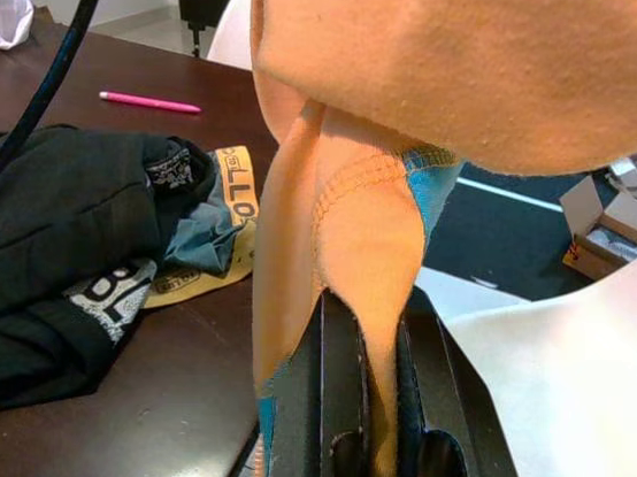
Prompt: Which is further off, point <50, 441> or point <346, 56>?
Response: point <50, 441>

Prompt: Going by depth from the camera, is the pink pen at <151, 102> the nearer one relative to point <323, 194>? Yes or no?
Response: no

Prompt: In this picture, how far from the camera is point <97, 412> in cm?
Response: 28.5

Prompt: Can you see whether point <521, 92> or point <210, 213> is farther from the camera?
Response: point <210, 213>

Prompt: What's the range from the camera to point <584, 9> in cm?
Response: 6.1

